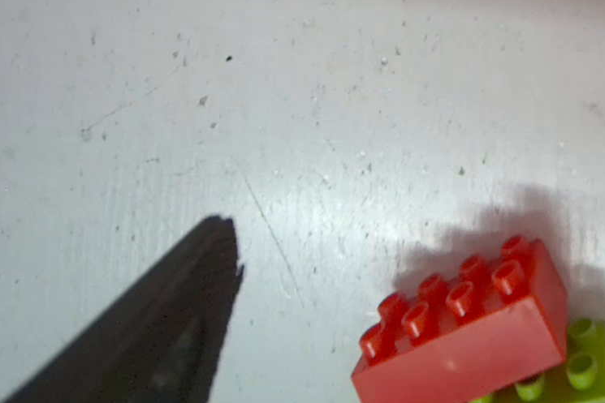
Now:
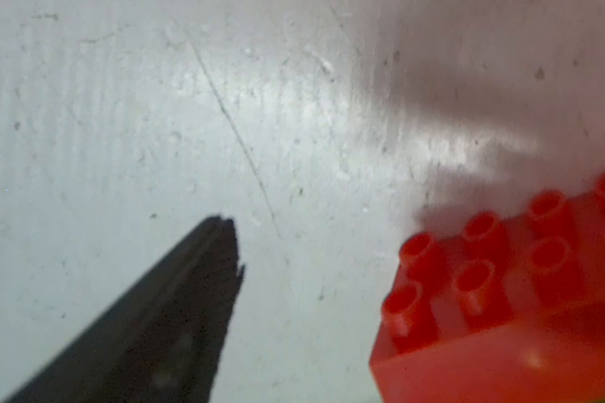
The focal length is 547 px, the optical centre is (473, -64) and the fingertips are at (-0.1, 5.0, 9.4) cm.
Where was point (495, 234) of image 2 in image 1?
[438, 286]
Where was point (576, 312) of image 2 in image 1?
[477, 330]
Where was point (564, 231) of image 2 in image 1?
[476, 279]
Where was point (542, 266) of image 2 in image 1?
[456, 300]
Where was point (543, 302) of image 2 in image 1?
[458, 325]
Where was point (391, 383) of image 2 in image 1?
[365, 390]
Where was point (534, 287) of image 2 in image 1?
[454, 316]
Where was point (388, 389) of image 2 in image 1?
[364, 395]
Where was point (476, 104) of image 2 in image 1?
[423, 197]
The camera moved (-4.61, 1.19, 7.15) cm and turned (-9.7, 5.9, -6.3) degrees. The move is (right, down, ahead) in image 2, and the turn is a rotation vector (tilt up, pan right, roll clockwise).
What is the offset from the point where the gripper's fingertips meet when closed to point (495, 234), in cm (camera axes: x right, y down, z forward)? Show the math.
In image 1: (438, 286)
Lens distortion: small
With the camera's turn undone = (438, 286) rotated by (9.7, -5.9, 6.3) degrees = (355, 163)
Parallax in x = 355 − 495 = -140 px
Pixels from centre = 355 − 473 = -118 px
Depth = (focal length × move right − pixels from centre × move ahead) ÷ parallax = (547 × (-4.61) − (-118) × 7.15) ÷ (-140) = (-2521.67 − (-843.7)) ÷ (-140) = -1677.97 ÷ (-140) = 12.0 cm
Right of the camera ≈ 0.5 cm
Down from the camera ≈ 6.1 cm
Offset = (right, down, depth) − fingertips = (0.5, 6.1, 12.0) − (-0.1, 5.0, 9.4) = (0.6, 1.1, 2.6) cm
Would the fingertips close on that exact spot? no
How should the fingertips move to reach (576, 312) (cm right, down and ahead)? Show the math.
In image 1: (477, 330)
Lens distortion: small
With the camera's turn undone = (477, 330) rotated by (9.7, -5.9, 6.3) degrees = (388, 201)
Parallax in x = 388 − 576 = -188 px
Pixels from centre = 388 − 473 = -85 px
Depth = (focal length × move right − pixels from centre × move ahead) ÷ parallax = (547 × (-4.61) − (-85) × 7.15) ÷ (-188) = (-2521.67 − (-607.75)) ÷ (-188) = -1913.92 ÷ (-188) = 10.2 cm
Right of the camera ≈ 1.9 cm
Down from the camera ≈ 6.6 cm
Offset = (right, down, depth) − fingertips = (1.9, 6.6, 10.2) − (-0.1, 5.0, 9.4) = (2.0, 1.6, 0.8) cm
Would the fingertips close on that exact spot? maybe
